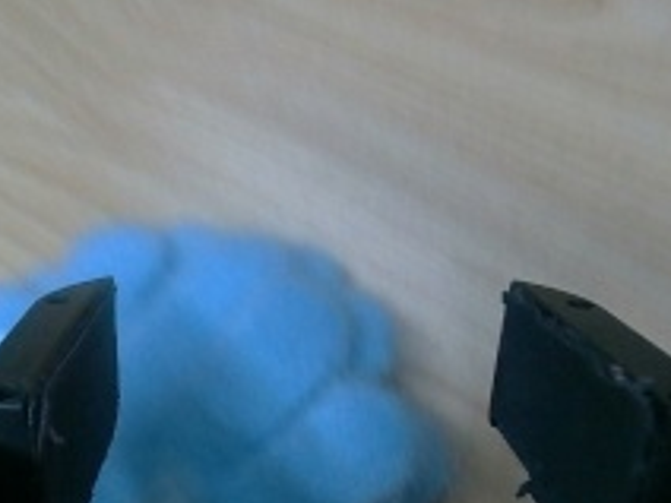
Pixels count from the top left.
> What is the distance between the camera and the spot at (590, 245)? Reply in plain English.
I'd estimate 13.7 cm.
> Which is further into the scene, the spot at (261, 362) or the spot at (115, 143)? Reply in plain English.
The spot at (115, 143) is further away.
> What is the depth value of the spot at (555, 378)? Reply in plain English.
The depth is 8.5 cm.
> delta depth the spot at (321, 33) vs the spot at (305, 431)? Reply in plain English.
Looks like 8.0 cm.
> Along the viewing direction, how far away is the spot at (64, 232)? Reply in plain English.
That's 14.7 cm.
